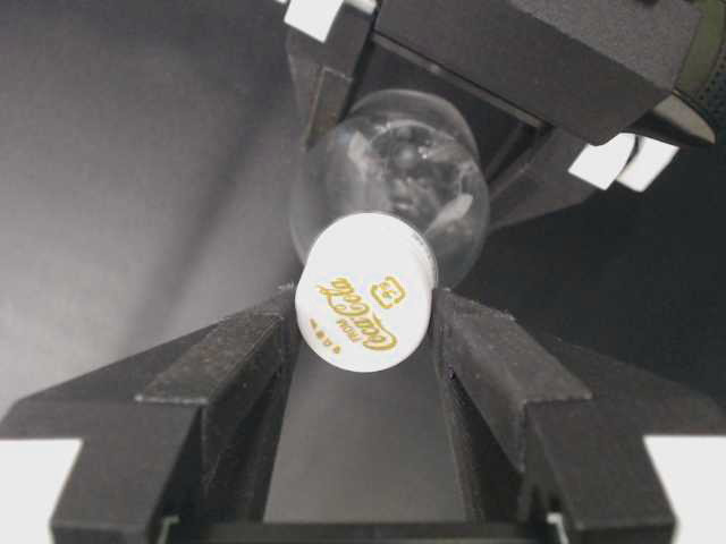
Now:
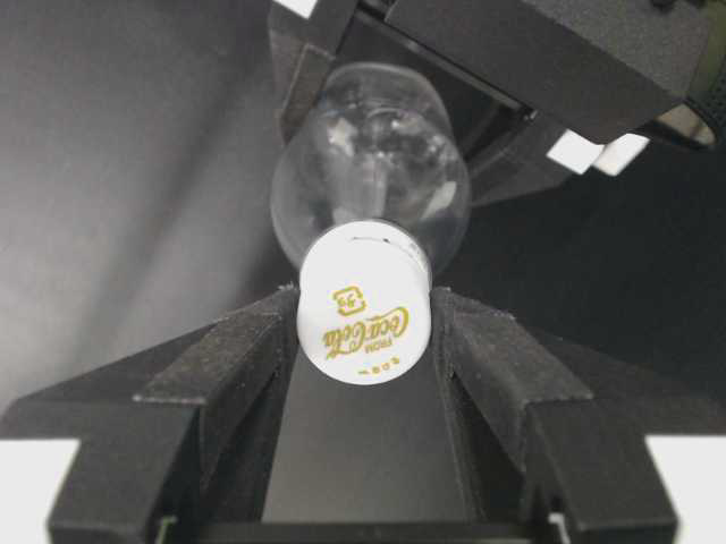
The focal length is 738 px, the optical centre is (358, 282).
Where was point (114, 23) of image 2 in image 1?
[141, 67]
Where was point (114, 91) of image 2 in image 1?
[141, 131]
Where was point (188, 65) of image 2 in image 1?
[212, 104]
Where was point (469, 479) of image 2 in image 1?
on the gripper
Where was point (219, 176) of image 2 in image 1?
[243, 210]
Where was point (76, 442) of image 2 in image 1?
on the gripper
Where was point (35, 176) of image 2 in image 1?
[68, 215]
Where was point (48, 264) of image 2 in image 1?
[80, 300]
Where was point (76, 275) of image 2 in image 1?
[107, 310]
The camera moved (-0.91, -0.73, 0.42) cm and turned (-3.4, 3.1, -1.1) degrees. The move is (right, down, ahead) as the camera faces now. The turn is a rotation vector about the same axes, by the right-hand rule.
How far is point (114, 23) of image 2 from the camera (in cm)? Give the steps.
In image 1: (141, 67)
Lens distortion: small
Without the rotation = (141, 67) rotated by (3.4, -3.1, 1.1) degrees = (97, 10)
Shift in x = 97 − 114 = -17 px
Pixels from centre = 97 − 358 = -261 px
Depth = (focal length × move right − pixels from centre × move ahead) ÷ shift = (738 × (-0.91) − (-261) × 0.42) ÷ (-17) = (-671.58 − (-109.62)) ÷ (-17) = -561.96 ÷ (-17) = 33.1 cm
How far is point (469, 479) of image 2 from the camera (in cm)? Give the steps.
In image 1: it moves with the camera, so can't triangulate
Estimated depth ≈ 12.7 cm
